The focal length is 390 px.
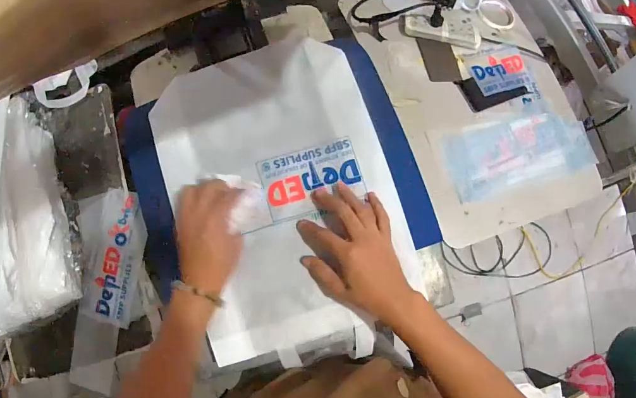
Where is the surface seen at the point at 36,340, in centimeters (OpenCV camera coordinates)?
(-53.9, 25.1, 56.6)

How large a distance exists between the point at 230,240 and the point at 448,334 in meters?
0.28

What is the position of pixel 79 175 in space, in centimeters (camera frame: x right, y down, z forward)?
(-44.5, -6.1, 63.9)

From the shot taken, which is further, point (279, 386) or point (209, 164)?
point (209, 164)

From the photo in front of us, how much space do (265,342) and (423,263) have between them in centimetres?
23.4

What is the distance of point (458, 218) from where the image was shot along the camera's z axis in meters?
0.64

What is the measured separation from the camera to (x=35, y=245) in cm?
53.4

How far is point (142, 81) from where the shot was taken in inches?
27.06

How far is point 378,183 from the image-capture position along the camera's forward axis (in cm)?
50.9

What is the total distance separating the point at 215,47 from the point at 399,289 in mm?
502

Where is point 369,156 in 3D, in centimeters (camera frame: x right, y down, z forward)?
(6.9, -5.7, 51.6)

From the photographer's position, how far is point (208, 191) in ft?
1.50

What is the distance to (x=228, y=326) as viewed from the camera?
0.48 meters

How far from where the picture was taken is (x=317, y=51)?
21.11 inches

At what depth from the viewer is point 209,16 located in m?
0.65

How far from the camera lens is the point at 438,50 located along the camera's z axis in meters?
0.69

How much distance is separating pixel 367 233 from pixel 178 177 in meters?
0.26

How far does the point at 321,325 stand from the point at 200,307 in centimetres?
15.8

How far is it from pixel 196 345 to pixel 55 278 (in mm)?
330
